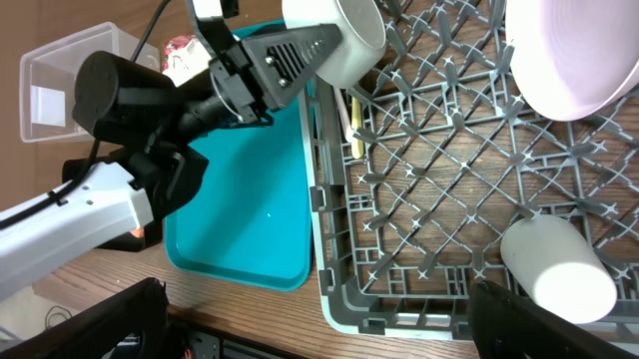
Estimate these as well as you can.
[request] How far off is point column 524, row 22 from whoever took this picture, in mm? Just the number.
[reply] 297
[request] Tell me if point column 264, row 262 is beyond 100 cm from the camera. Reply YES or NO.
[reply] NO
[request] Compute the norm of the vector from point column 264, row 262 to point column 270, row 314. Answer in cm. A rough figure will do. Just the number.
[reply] 8
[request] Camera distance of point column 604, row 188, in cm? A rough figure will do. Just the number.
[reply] 32
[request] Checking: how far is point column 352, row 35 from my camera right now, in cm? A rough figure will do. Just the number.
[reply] 29
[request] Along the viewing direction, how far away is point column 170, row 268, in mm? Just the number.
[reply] 611
